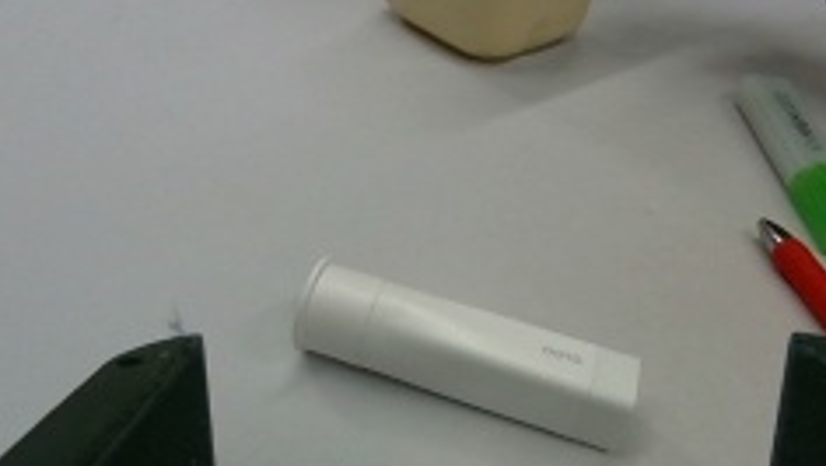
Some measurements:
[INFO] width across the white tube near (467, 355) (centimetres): 2.5
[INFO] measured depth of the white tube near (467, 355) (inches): 7.6
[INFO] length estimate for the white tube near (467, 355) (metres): 0.089
